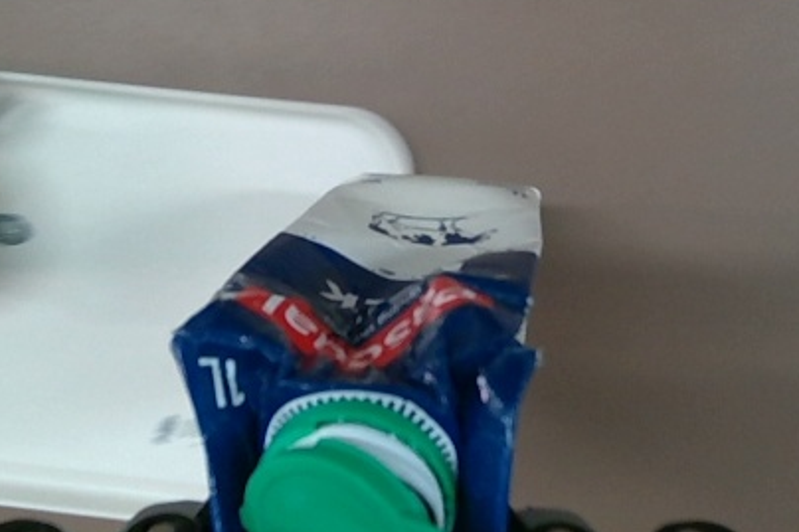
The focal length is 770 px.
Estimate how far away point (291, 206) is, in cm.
38.0
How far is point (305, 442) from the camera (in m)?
0.098
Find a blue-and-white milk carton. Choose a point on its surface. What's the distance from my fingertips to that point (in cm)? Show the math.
Where the fingertips would meet: at (366, 473), depth ~ 16.4 cm
Blue-and-white milk carton: at (362, 370), depth ~ 10.3 cm
Ahead = object depth - fingertip depth = 10.3 - 16.4 = -6.1 cm
Right of the fingertips ~ 0.4 cm
Down from the fingertips ~ -3.6 cm
Straight-line distance = sqrt(ahead**2 + right**2 + down**2) = sqrt((-6.1)**2 + 0.4**2 + (-3.6)**2) = 7.1 cm
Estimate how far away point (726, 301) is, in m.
0.382
